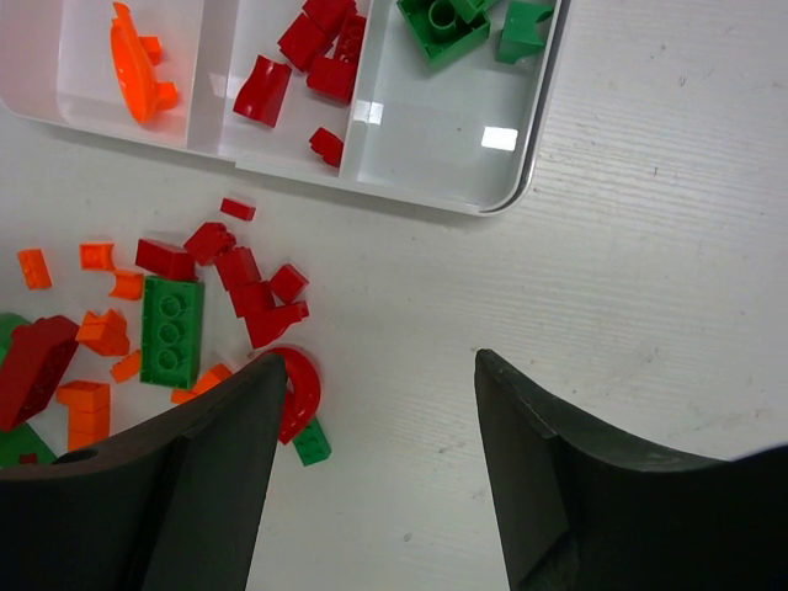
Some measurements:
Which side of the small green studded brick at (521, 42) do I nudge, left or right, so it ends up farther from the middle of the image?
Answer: left
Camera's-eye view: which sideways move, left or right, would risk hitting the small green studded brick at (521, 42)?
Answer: right
